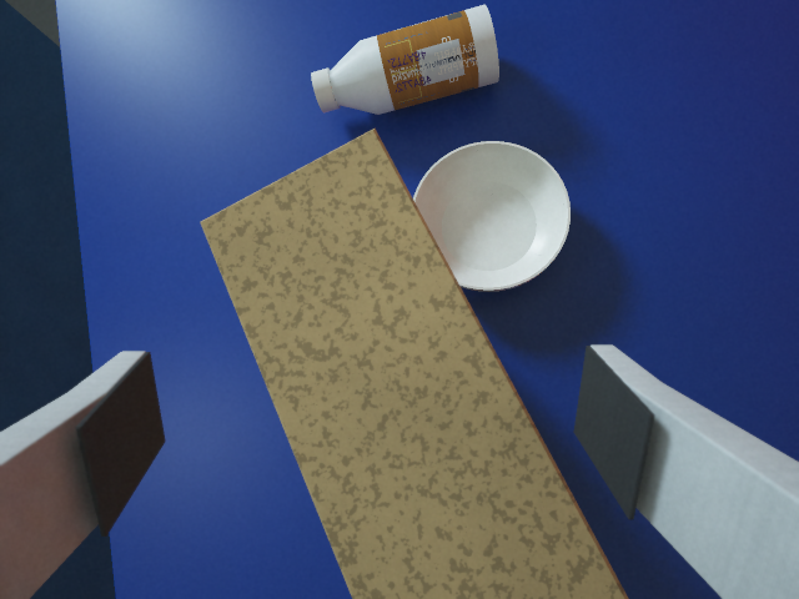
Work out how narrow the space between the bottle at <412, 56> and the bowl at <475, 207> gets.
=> ~49 millimeters
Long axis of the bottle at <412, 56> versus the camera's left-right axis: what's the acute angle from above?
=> ~11°
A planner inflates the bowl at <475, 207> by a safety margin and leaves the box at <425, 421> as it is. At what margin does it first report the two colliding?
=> ~11 millimeters
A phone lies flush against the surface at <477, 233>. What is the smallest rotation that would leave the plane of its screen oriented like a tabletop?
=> ~0°
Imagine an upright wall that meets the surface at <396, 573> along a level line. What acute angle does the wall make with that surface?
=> ~90°
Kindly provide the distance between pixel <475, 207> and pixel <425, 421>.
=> ~281 millimeters
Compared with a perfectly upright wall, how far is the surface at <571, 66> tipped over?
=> ~90°
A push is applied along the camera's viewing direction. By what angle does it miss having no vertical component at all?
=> ~75°
